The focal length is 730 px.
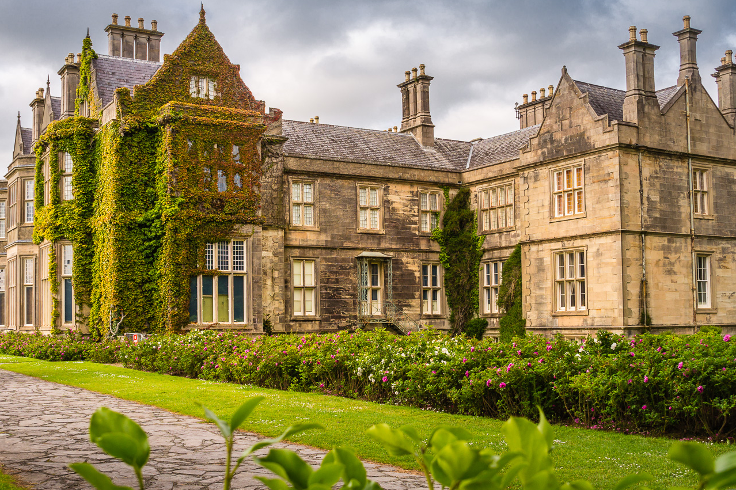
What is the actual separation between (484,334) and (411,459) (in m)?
20.4

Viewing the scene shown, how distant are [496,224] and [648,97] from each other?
23.8 ft

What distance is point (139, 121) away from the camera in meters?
23.2

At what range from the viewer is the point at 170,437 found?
8.01m

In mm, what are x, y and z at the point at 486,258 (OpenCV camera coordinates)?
(4387, 495, 27287)

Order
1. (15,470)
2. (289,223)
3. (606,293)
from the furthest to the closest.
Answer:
(289,223) → (606,293) → (15,470)

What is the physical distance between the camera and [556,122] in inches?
925

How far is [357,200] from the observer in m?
27.4

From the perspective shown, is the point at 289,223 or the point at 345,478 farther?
the point at 289,223

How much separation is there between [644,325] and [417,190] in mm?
10633

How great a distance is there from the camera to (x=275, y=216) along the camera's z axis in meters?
25.3

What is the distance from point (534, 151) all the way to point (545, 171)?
867mm

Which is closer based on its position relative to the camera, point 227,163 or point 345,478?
point 345,478

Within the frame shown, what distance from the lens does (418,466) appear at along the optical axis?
21.5 feet

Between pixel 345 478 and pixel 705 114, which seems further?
pixel 705 114

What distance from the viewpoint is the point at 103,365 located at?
1975 centimetres

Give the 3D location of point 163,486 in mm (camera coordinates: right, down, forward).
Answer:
(-1630, 1925, 5706)

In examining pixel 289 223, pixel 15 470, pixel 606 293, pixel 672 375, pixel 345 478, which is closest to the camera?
pixel 345 478

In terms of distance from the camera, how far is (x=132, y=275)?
22782 mm

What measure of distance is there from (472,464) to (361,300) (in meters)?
26.2

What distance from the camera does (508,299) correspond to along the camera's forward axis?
24919 mm

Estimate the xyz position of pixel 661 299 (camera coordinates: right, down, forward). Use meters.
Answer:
(8.58, 1.59, 21.69)

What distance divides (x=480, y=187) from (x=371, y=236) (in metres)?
4.63
